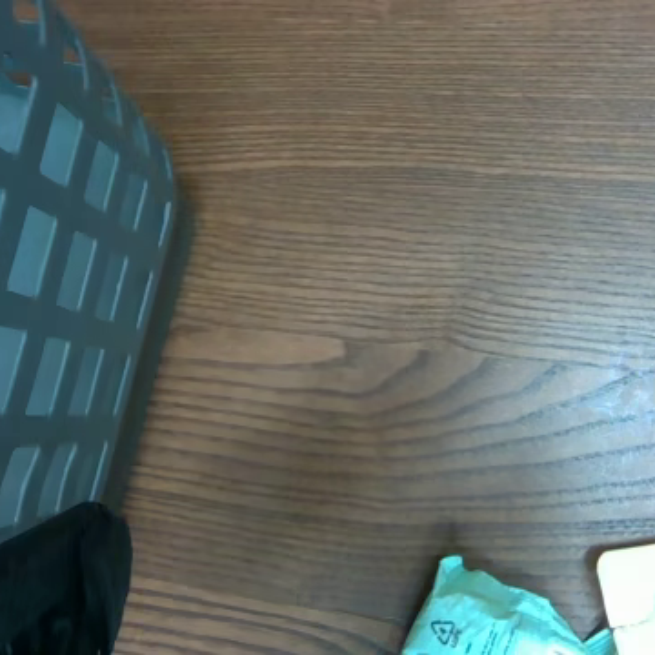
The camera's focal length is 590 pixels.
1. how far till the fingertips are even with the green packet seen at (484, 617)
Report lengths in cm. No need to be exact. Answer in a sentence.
The fingertips would draw even with the green packet seen at (484, 617) after a forward move of 9 centimeters.
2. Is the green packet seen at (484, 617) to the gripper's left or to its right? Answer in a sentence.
In the photo, the green packet seen at (484, 617) is found to the right of the gripper.
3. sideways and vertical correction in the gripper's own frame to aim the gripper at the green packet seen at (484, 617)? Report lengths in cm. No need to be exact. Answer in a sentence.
In the gripper's own frame, pointing the fingers straight at the green packet seen at (484, 617) calls for a shift of 3 centimeters to the right and 13 centimeters down.
